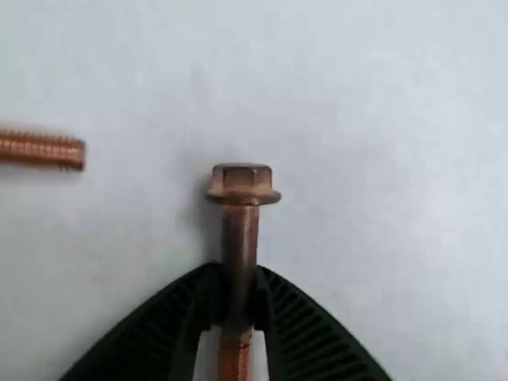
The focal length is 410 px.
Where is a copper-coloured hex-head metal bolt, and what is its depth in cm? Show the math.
Position in the image: (242, 185)
Edge pixels: (218, 373), (248, 164)
Apparent size = √((248 - 218)² + (373 - 164)²) = 211 px
True size ≈ 6.5 cm
Depth = focal length · true size / apparent size = 410 · 6.5 / 211 = 12.6 cm
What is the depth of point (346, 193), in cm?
13.2
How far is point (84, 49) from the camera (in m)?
0.115
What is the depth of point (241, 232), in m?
0.120
